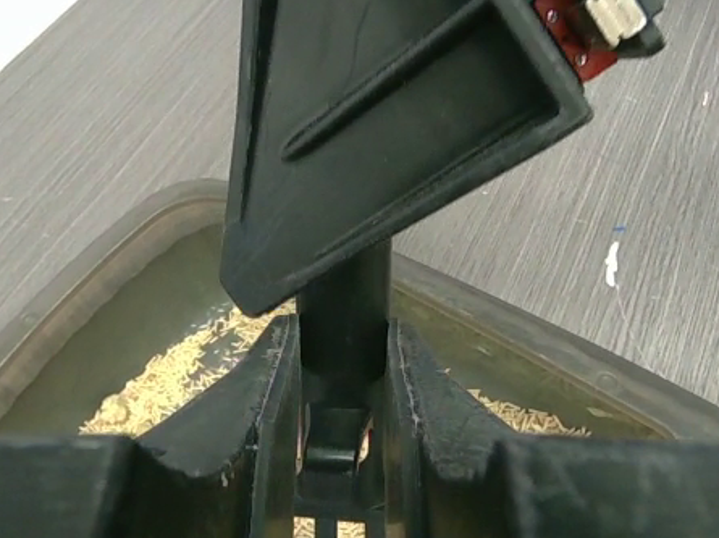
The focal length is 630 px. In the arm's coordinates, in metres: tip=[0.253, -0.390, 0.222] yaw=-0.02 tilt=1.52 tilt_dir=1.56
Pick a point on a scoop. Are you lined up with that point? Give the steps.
Scoop: at (341, 307)
Going straight down, the gripper lands at: (336, 333)
Error right in the picture ≈ 0.004 m
Error up in the picture ≈ -0.005 m (measured parallel to the ground, though from here the point appears above the landing spot)
Picture right, in the arm's axes = (cos(yaw), sin(yaw)) = (cos(-0.02), sin(-0.02)) = (1.000, -0.020)
Picture up, in the arm's axes = (-sin(yaw), cos(yaw)) = (0.020, 1.000)
Move = error right · picture right + error up · picture up = 0.004 · (1.000, -0.020) + (-0.005) · (0.020, 1.000) = (0.004, -0.005) m
Target = tip + move = (0.253, -0.390) + (0.004, -0.005) = (0.257, -0.395) m
Distance to move = √(0.004² + (-0.005)²) = 0.006 m
Lined up (within 0.02 m)? 0.006 < 0.02, so yes
